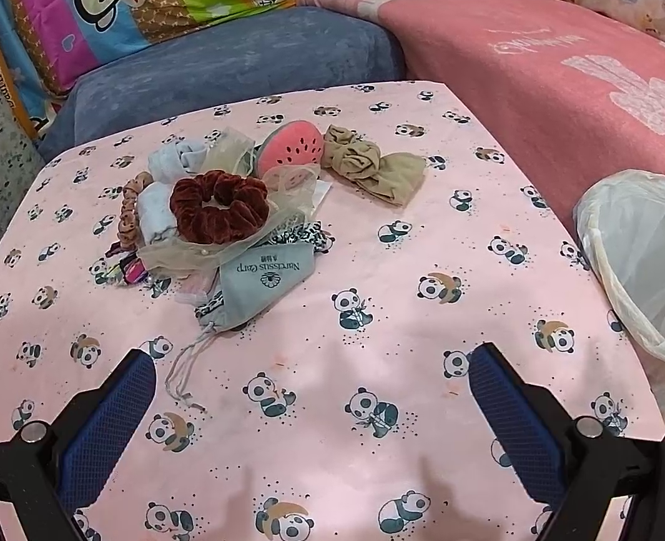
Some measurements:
**Locate a blue cushion and estimate the distance from the camera (inches).**
(x=233, y=68), 25.7 inches

**Give the pixel coordinates of a beige cloth knot.**
(x=374, y=165)

**Give the pixel coordinates of a dark red scrunchie.**
(x=218, y=205)

**What's the camera depth reading for the spot at pixel (x=414, y=376)?**
10.0 inches.

**camera to the grey drawstring pouch distance pls**
11.4 inches.

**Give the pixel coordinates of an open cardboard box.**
Can't see any open cardboard box.

